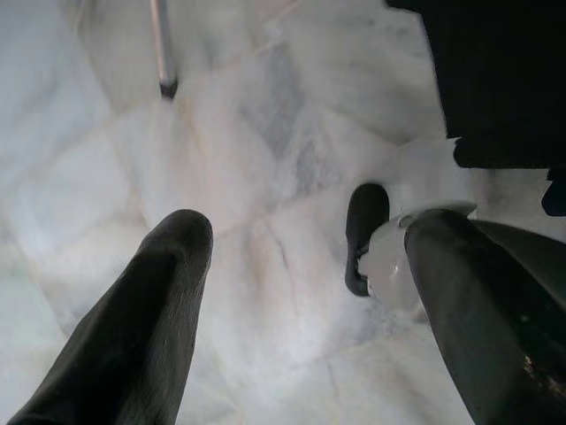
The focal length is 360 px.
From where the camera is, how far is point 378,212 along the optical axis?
1.855 feet

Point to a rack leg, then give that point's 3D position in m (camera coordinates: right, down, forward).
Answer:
[166,84], at (-0.191, -0.219, 0.578)

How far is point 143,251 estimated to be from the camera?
76 mm

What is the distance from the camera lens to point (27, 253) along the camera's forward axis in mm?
666

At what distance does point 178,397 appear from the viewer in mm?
76

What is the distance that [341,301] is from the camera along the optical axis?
61.7 centimetres

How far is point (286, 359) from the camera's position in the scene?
25.21 inches

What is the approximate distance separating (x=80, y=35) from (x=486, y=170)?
728 mm

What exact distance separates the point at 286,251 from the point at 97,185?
36.5cm

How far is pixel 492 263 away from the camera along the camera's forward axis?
0.232 ft

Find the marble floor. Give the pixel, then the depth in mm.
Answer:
(248, 177), 614 mm

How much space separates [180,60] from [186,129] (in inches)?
4.56

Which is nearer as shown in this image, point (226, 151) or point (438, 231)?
point (438, 231)

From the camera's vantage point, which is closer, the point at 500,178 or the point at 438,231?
the point at 438,231

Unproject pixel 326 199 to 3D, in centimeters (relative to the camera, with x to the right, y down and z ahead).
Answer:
(7.4, -3.1, 60.3)

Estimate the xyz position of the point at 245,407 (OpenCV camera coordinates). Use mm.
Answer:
(-69, 350, 656)

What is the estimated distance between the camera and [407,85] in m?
0.57

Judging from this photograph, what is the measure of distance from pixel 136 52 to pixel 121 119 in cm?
11.7
